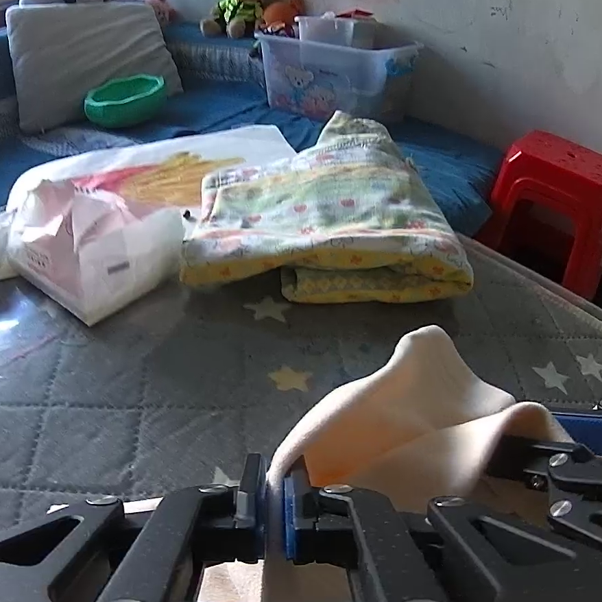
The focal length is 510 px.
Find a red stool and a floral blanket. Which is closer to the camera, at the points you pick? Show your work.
Red stool: pixel (550, 171), depth ≈ 96.4 cm
Floral blanket: pixel (288, 206), depth ≈ 36.0 cm
Depths: 36.0 < 96.4
Answer: floral blanket
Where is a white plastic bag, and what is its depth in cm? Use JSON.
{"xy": [93, 249], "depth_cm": 27.8}
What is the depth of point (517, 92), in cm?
117.7
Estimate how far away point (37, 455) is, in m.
0.23
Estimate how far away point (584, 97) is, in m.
1.05
